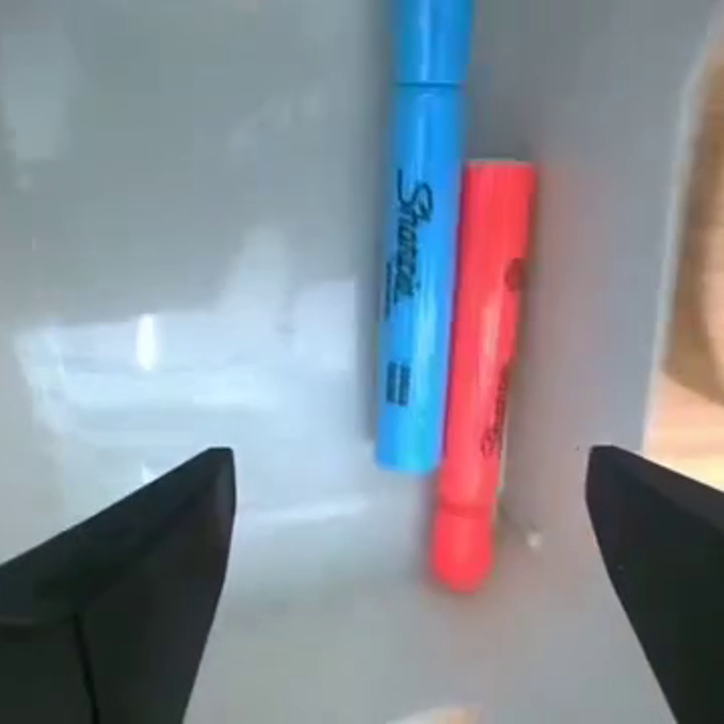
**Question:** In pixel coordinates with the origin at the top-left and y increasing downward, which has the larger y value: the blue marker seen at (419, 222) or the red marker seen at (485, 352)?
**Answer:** the red marker

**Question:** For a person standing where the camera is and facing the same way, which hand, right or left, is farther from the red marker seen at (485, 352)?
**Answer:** left

